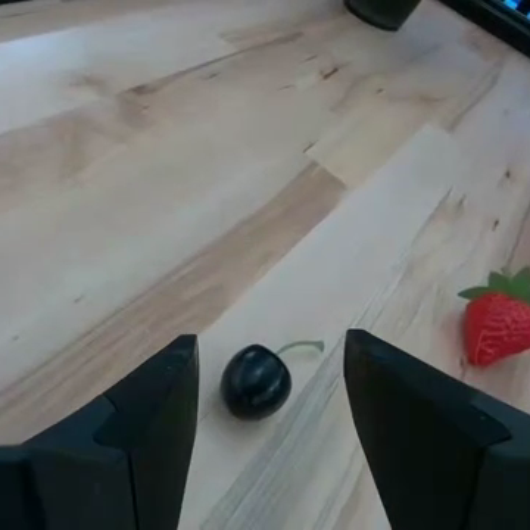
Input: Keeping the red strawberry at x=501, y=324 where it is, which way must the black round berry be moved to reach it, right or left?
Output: right
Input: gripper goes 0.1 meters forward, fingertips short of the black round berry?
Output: nope
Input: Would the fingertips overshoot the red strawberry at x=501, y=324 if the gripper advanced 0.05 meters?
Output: nope
